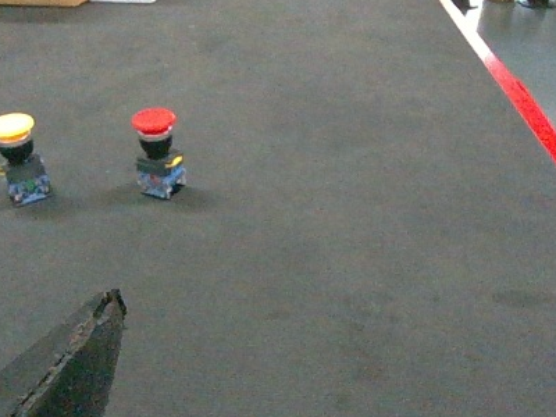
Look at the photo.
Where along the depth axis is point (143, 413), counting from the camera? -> 0.341 metres
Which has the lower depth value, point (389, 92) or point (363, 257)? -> point (363, 257)
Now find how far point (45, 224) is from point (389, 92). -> 0.486 metres
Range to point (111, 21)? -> 1.063 metres
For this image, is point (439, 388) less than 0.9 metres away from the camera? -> yep
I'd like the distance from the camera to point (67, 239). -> 0.483 metres
